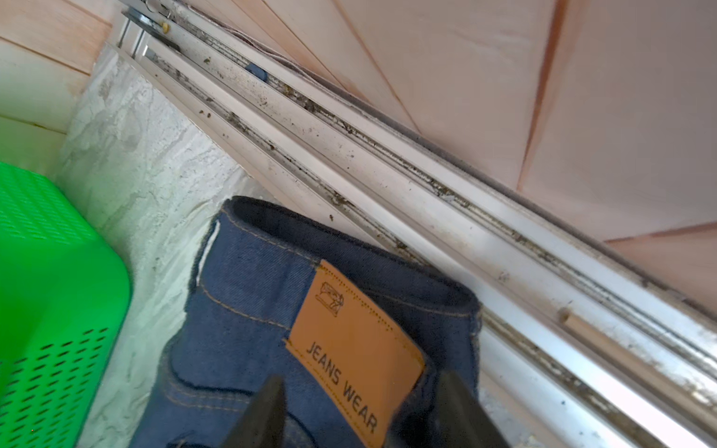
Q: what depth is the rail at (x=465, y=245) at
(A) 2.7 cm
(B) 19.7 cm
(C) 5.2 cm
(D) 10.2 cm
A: B
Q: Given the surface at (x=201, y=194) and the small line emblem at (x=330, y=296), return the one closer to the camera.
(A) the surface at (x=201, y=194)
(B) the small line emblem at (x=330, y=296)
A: B
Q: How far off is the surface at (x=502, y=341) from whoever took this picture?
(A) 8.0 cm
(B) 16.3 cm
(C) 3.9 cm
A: B
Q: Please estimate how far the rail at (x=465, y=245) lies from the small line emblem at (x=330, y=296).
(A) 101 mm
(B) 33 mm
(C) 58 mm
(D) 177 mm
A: A
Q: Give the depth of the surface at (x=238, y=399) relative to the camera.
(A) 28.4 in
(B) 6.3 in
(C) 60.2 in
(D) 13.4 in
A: B
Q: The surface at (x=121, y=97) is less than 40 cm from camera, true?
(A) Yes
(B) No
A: A
